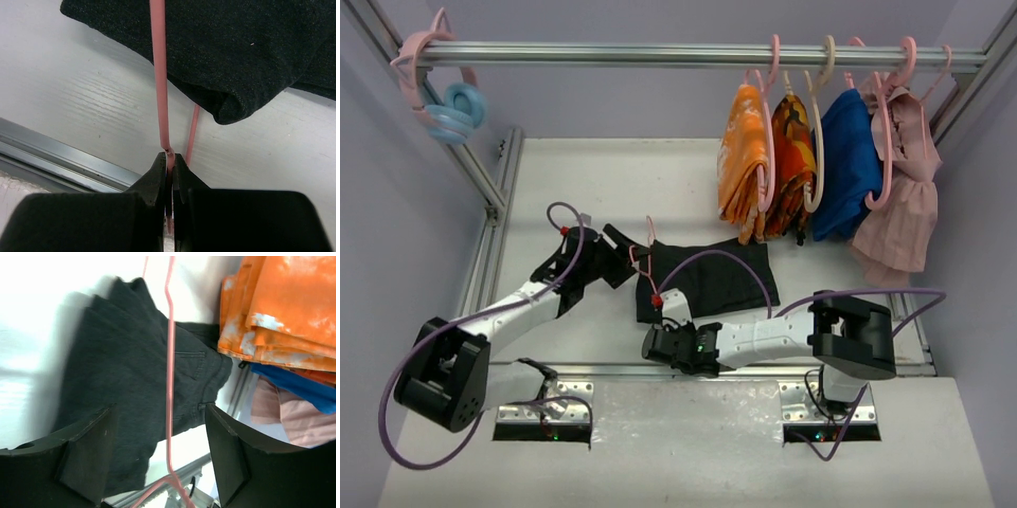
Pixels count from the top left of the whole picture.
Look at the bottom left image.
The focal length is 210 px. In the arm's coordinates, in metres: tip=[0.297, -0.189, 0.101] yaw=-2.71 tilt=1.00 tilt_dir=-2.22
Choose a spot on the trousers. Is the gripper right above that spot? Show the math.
Trousers: pixel (120, 361)
Spot straight below the gripper: (101, 382)
Offset right in the picture: about 0.020 m
Offset up in the picture: about 0.015 m
Picture right, in the arm's axes = (cos(yaw), sin(yaw)) = (cos(-2.71), sin(-2.71)) = (-0.908, -0.418)
Picture up, in the arm's axes = (-sin(yaw), cos(yaw)) = (0.418, -0.908)
Move = offset right * picture right + offset up * picture up = 0.020 * (-0.908, -0.418) + 0.015 * (0.418, -0.908) = (-0.012, -0.022) m
Target = tip + move = (0.297, -0.189) + (-0.012, -0.022) = (0.285, -0.211) m
Distance to move = sqrt((-0.012)^2 + (-0.022)^2) = 0.025 m
Lined up (within 0.02 m)? 0.025 >= 0.02, so no
